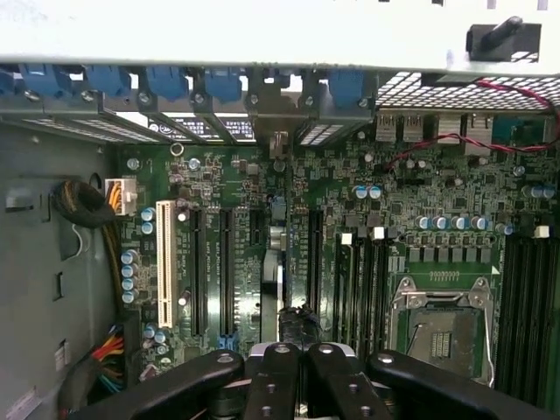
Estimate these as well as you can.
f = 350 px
- Euclidean the spot at pixel (261, 382)–the spot at pixel (391, 373) (mm): 36
- the spot at pixel (109, 129) z distance from camera (mm): 167
- camera-to-spot at pixel (391, 373) distance (mm): 93
- Euclidean the spot at pixel (216, 337)–the spot at pixel (300, 113) (mm): 181
- estimated depth of the spot at pixel (261, 382) (mm): 86
- Euclidean distance the spot at pixel (109, 129) to the spot at pixel (522, 148) (mm): 264
- nearer to lens (the spot at pixel (216, 337) / the spot at pixel (300, 113)): spot at pixel (300, 113)
